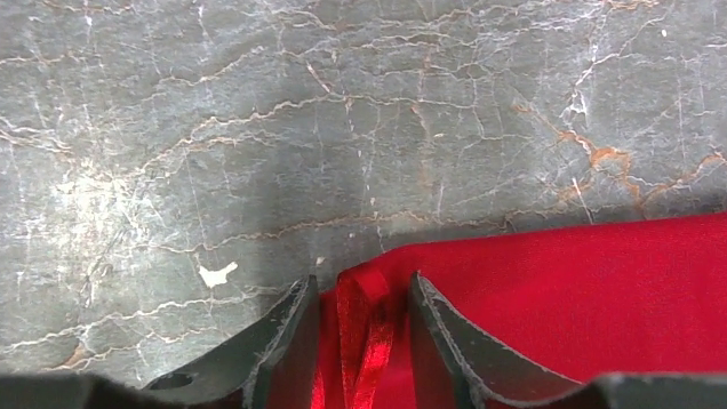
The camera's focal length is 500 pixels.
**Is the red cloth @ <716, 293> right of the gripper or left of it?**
Right

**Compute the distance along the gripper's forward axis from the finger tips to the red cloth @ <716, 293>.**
2.2cm

